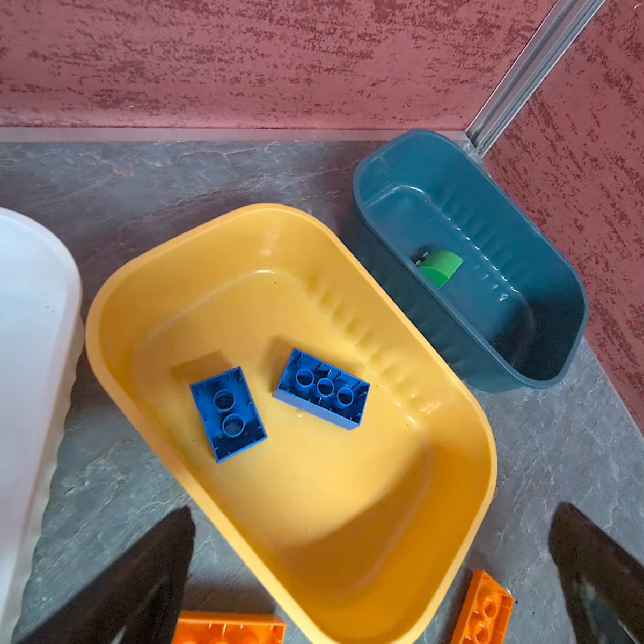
Q1. Which would need the larger protective sleeve, the yellow tub near 349,515 or the blue brick near 316,387?
A1. the yellow tub

Q2. In the sentence 'the yellow tub near 349,515 is ___ than the blue brick near 316,387', which word makes the sentence true, smaller or bigger?
A2. bigger

